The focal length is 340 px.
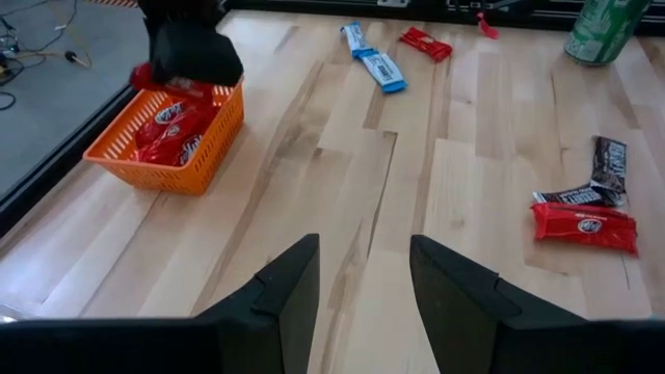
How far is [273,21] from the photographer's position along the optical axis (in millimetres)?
596

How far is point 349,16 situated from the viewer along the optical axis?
1.935ft

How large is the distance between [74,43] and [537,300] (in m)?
3.493

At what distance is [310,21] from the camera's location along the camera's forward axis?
587 millimetres

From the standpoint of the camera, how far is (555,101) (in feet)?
1.375

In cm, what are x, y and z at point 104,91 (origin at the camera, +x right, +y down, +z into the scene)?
(-150.3, -64.1, 217.0)

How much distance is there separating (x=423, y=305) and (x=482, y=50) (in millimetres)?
510

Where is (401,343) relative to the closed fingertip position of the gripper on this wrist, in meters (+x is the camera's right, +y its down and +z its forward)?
(0.040, 0.097, 0.144)

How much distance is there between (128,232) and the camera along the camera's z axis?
333 mm

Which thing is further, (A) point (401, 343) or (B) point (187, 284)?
(B) point (187, 284)

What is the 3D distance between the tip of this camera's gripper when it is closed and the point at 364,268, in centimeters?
19.2

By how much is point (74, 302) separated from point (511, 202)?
1.347 feet

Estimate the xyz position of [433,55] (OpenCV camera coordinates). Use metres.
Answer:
(0.143, -0.195, 0.486)

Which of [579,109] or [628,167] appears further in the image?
[579,109]

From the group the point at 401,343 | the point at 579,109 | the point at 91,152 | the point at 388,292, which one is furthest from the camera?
the point at 579,109

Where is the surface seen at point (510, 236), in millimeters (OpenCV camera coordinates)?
(159, 42, 304)

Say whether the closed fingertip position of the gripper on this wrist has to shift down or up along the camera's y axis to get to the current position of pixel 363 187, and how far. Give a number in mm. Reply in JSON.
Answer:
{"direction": "up", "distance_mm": 22}

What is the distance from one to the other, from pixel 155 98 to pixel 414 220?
33.1 cm

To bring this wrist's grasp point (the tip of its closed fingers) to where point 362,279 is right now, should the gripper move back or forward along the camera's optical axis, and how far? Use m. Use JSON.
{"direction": "forward", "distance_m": 0.178}

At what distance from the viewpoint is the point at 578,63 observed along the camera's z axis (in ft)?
1.519

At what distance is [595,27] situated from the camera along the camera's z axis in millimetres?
424

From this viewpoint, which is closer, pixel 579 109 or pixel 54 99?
pixel 579 109

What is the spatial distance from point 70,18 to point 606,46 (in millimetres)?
3841

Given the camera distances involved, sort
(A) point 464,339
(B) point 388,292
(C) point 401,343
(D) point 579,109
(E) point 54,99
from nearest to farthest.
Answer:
(A) point 464,339, (C) point 401,343, (B) point 388,292, (D) point 579,109, (E) point 54,99

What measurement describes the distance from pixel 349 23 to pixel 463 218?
41.3 centimetres

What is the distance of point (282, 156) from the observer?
0.386 metres

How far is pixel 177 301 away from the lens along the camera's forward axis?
0.285 m
